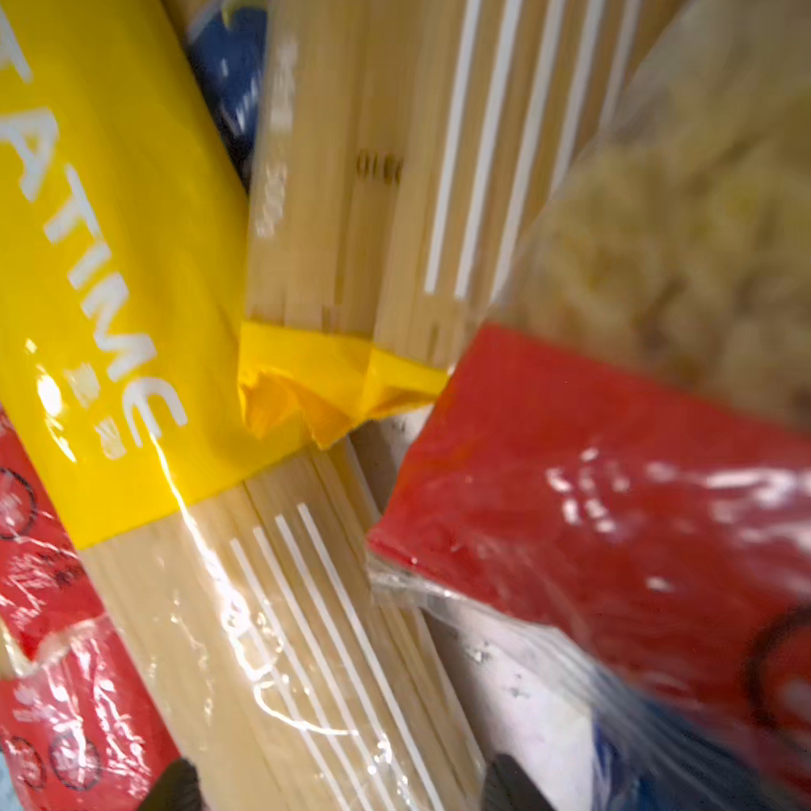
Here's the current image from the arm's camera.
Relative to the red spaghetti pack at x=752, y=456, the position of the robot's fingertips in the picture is lower.
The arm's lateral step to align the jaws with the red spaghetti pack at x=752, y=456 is 37 mm to the right.
